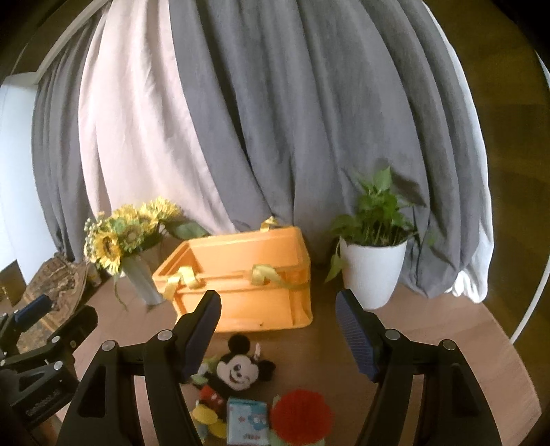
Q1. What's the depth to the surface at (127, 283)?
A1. 23.3 inches

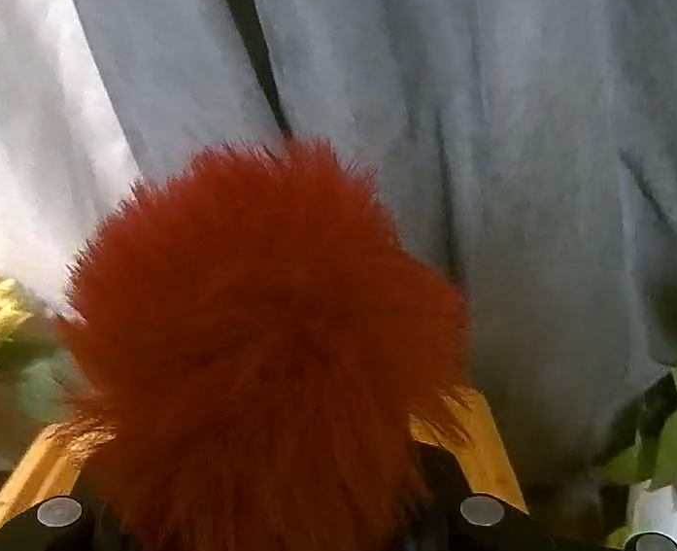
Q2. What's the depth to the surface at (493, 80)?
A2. 10.9 inches

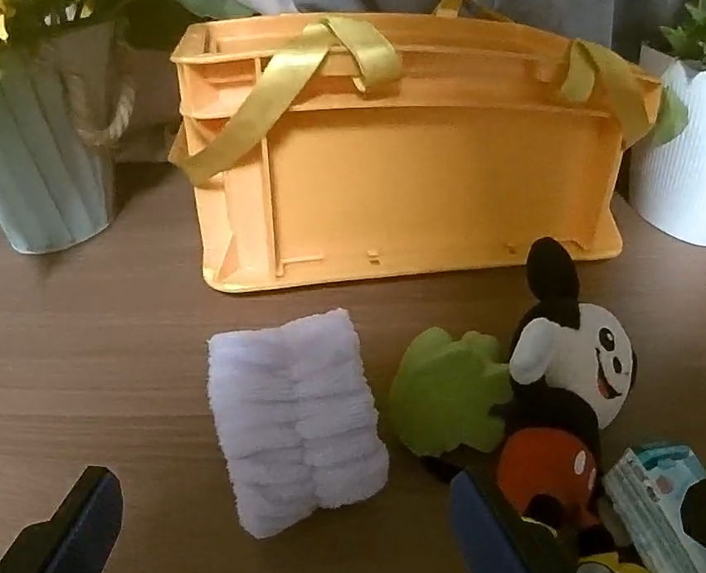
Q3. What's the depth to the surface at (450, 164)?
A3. 10.9 inches

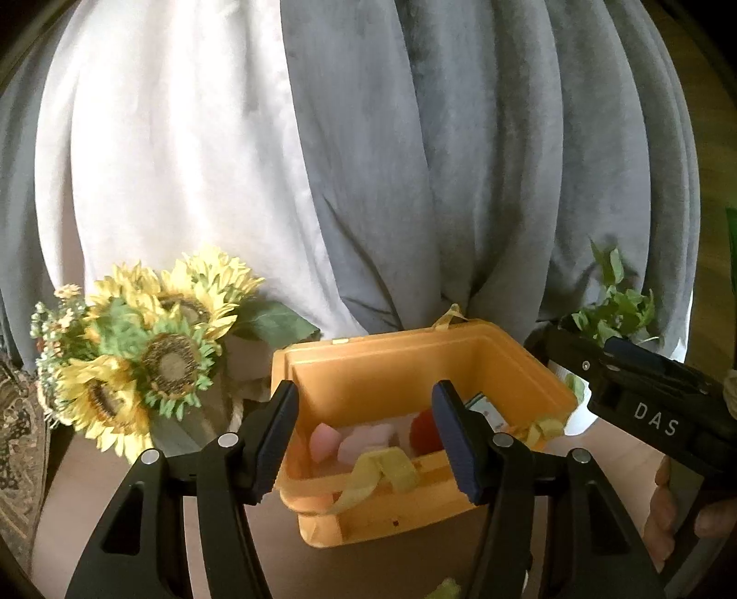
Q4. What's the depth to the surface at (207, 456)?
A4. 2.5 inches

